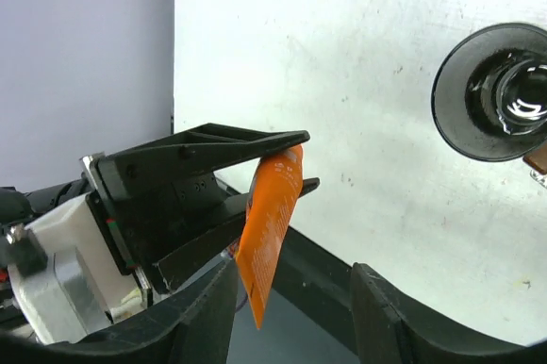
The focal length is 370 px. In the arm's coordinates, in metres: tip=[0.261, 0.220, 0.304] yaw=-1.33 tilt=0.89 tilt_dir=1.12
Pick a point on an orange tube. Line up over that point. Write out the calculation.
Orange tube: at (277, 179)
Going straight down, the gripper lands at: (510, 164)
Gap right in the picture ≈ -0.058 m
Gap up in the picture ≈ 0.018 m (measured in the arm's xy plane; from this camera angle, the point appears below the landing spot)
Picture right, in the arm's axes = (cos(yaw), sin(yaw)) = (cos(-1.33), sin(-1.33)) = (0.238, -0.971)
Picture up, in the arm's axes = (-sin(yaw), cos(yaw)) = (0.971, 0.238)
Move = gap right × picture right + gap up × picture up = -0.058 × (0.238, -0.971) + 0.018 × (0.971, 0.238) = (0.004, 0.061) m
Target = tip + move = (0.261, 0.220) + (0.004, 0.061) = (0.265, 0.281) m
Length of the move = √(0.004² + 0.061²) = 0.061 m
Lined up already (within 0.02 m)? 0.061 ≥ 0.02, so no
